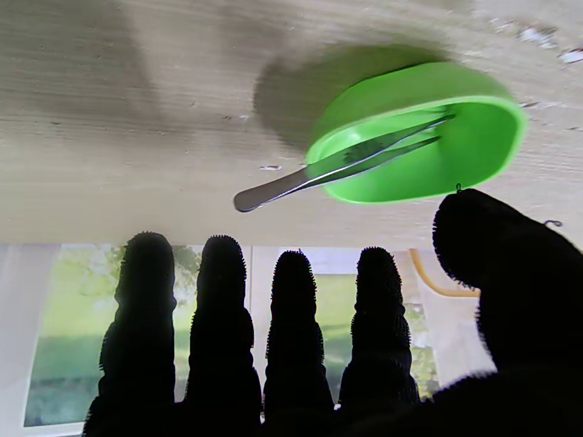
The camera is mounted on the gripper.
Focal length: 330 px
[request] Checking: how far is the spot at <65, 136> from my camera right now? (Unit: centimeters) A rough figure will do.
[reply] 20 centimeters
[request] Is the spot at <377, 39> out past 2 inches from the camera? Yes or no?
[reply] yes
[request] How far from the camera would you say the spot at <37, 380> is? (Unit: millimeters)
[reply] 402 millimeters
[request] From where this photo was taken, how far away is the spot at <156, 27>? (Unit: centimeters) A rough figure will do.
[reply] 13 centimeters
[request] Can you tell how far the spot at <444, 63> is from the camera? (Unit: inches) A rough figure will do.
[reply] 6 inches
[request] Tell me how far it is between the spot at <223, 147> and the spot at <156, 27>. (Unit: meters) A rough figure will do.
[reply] 0.09 meters
